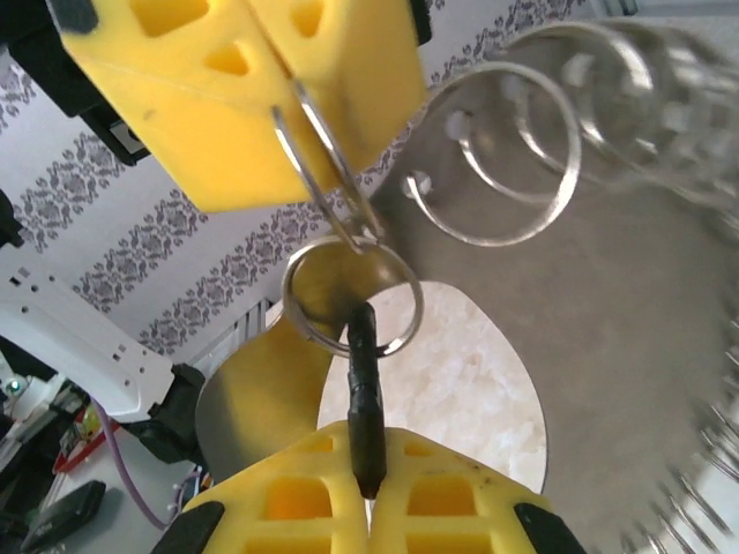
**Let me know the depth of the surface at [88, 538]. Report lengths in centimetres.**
From the viewpoint of this photo, the surface at [88, 538] is 65.6 cm away.

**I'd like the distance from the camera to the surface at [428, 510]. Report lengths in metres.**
The surface at [428, 510] has a depth from the camera of 0.072 m.

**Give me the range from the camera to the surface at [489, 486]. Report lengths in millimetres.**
The surface at [489, 486] lies at roughly 68 mm from the camera.

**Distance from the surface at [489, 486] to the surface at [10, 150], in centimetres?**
The surface at [10, 150] and the surface at [489, 486] are 78.8 cm apart.

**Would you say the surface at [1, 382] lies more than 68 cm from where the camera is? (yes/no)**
Yes.

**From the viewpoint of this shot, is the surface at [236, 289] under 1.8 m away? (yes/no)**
Yes.

